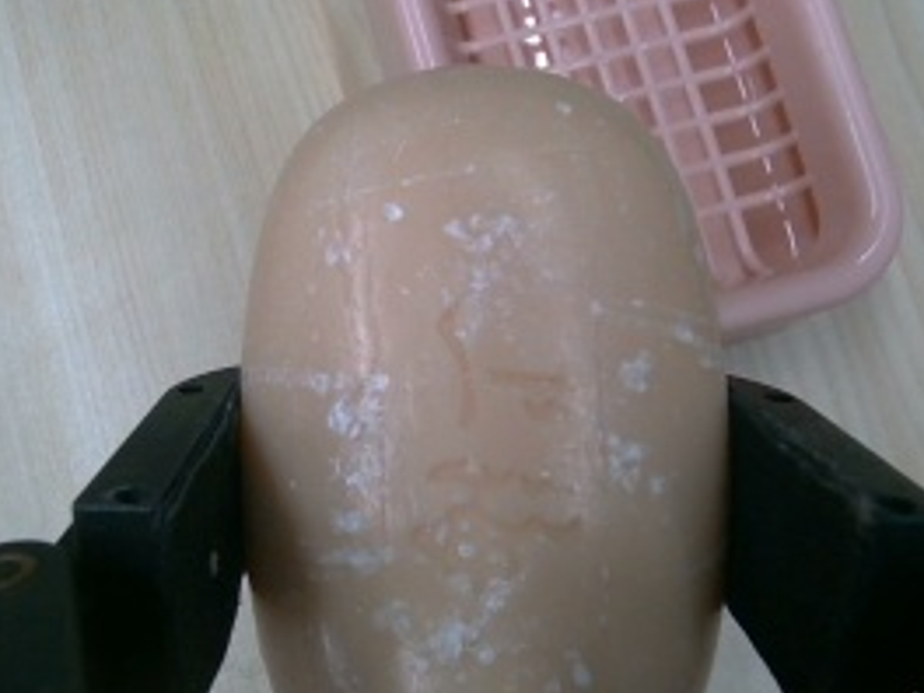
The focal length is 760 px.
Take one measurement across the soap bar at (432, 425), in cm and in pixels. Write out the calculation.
True size ≈ 5.0 cm
Endpoints: (243, 425), (726, 425)
Apparent size = 726 - 243 = 483 px
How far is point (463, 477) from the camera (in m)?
0.069
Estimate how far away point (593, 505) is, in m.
0.069
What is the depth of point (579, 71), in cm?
16.4
